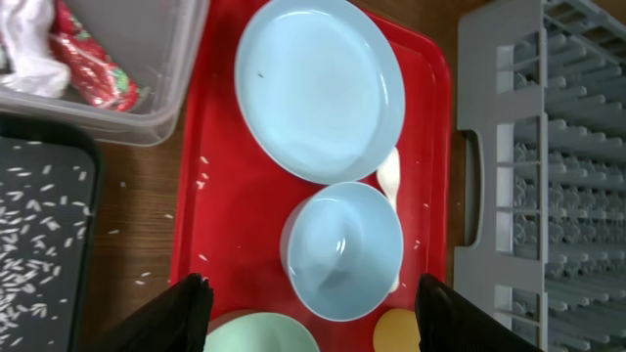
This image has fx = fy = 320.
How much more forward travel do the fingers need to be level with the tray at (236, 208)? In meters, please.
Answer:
0.164
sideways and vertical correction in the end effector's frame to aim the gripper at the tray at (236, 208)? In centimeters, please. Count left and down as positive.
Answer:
[6.6, 7.4]
